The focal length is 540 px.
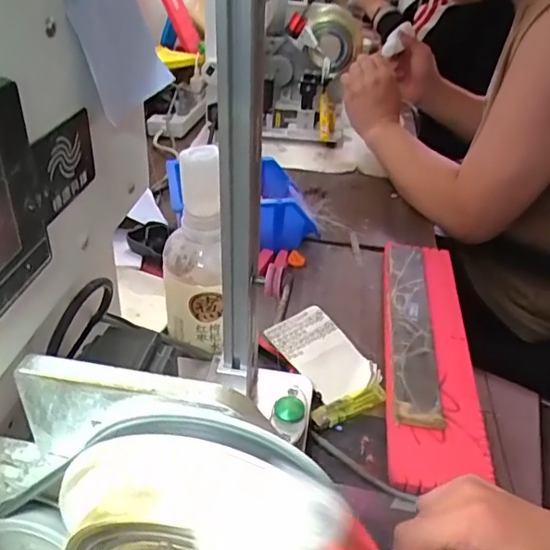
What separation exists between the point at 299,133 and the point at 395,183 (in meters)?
0.179

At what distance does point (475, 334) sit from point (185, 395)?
0.760m

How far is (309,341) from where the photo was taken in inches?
20.80

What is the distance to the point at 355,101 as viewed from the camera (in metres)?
0.792

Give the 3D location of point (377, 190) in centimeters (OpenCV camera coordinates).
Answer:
(15.2, -12.6, 80.9)

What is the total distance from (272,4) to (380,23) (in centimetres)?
49.0

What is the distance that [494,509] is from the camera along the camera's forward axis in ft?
0.995

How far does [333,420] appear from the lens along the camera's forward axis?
462 mm

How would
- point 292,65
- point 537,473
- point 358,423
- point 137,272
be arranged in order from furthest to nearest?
1. point 537,473
2. point 292,65
3. point 137,272
4. point 358,423

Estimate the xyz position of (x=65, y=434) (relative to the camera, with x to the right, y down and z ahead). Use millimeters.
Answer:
(-94, 71, 243)

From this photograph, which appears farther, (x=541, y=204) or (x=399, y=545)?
(x=541, y=204)

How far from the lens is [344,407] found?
0.476 m

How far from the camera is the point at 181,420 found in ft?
0.699

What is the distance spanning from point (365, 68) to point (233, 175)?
0.505m

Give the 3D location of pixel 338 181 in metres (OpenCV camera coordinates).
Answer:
(0.096, -0.143, 0.828)

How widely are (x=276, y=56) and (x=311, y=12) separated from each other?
106 millimetres

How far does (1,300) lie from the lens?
0.226 m

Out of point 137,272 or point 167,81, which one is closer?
point 167,81

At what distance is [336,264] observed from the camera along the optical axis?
0.648 metres

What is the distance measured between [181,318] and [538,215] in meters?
0.508

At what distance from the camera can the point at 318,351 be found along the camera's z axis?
20.62 inches

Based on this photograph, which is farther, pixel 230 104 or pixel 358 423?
pixel 358 423

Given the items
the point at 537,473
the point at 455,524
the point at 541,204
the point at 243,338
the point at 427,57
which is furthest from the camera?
the point at 537,473
